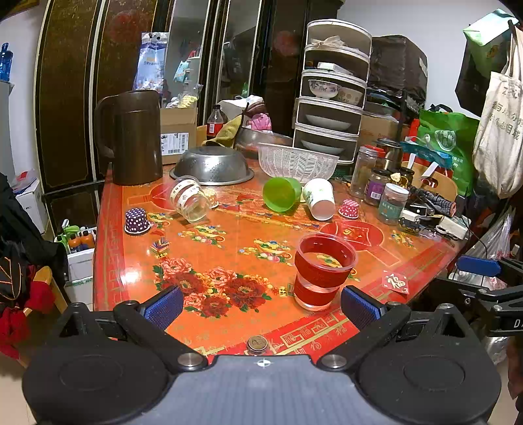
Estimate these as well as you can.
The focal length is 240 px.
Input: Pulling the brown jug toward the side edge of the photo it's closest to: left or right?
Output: left
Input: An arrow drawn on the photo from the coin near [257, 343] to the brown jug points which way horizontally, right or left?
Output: left
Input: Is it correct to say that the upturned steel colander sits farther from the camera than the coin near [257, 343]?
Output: yes
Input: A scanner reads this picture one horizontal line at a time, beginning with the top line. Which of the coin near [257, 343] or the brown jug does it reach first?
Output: the brown jug
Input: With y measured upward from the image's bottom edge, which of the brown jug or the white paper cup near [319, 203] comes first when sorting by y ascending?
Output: the white paper cup
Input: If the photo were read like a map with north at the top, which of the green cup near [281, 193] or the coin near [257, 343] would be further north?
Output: the green cup
